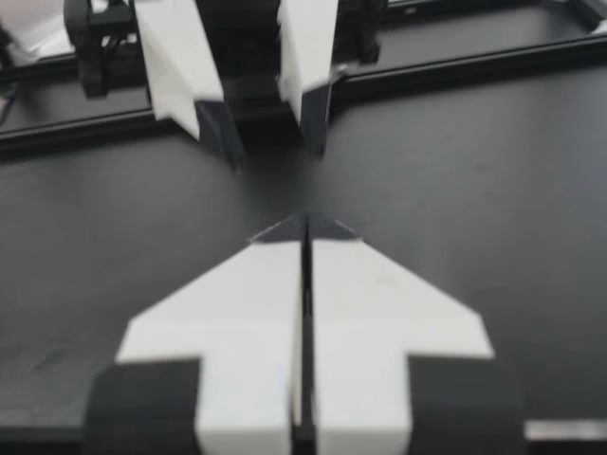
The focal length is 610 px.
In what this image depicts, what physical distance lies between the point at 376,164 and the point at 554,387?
284 mm

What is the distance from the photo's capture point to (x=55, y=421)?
41.7 cm

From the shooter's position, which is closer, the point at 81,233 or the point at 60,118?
the point at 81,233

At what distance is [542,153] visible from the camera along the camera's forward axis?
592mm

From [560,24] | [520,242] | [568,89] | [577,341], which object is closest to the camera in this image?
[577,341]

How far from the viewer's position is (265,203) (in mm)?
576

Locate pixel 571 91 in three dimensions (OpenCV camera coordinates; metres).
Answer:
(0.301, -0.161, 0.671)

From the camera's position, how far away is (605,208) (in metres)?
0.521

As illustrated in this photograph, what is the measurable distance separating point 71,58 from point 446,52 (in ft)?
1.622

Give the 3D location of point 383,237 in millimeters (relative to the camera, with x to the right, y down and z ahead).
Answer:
(72, 1, 523)

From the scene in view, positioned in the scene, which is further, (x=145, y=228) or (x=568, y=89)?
(x=568, y=89)

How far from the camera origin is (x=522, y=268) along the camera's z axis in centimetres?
48.0

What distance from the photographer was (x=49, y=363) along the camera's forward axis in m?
0.455

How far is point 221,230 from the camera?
553 mm

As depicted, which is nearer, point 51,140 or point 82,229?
point 82,229

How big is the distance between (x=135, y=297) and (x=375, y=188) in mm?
242

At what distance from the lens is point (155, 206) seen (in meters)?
0.590

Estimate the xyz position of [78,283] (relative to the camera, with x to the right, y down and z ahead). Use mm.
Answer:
(-191, 41, 519)

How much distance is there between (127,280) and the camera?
1.693 ft

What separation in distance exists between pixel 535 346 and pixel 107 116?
1.700 feet

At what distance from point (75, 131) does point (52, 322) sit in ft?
0.931

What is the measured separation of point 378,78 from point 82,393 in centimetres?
47.3

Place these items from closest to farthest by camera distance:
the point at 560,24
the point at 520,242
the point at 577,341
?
1. the point at 577,341
2. the point at 520,242
3. the point at 560,24
